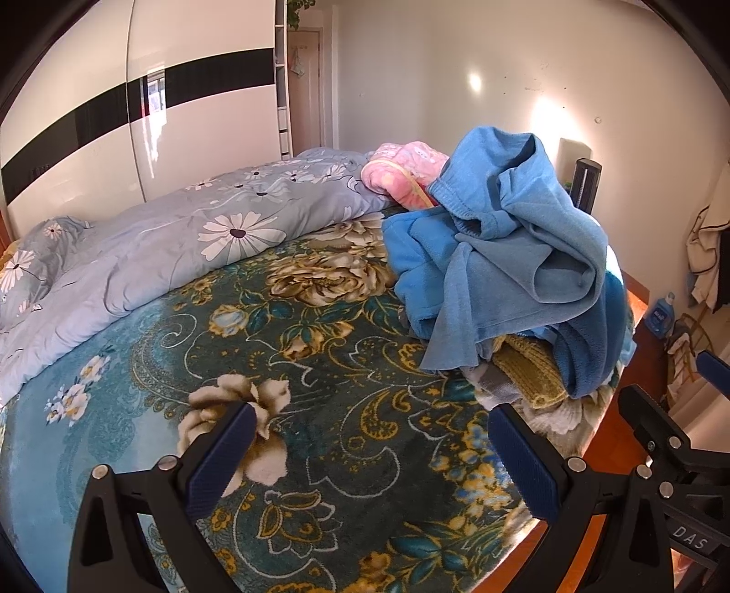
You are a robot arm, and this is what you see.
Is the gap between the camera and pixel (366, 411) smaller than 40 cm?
yep
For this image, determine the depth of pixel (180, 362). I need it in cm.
34.7 cm
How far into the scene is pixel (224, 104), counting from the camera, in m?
1.195 m
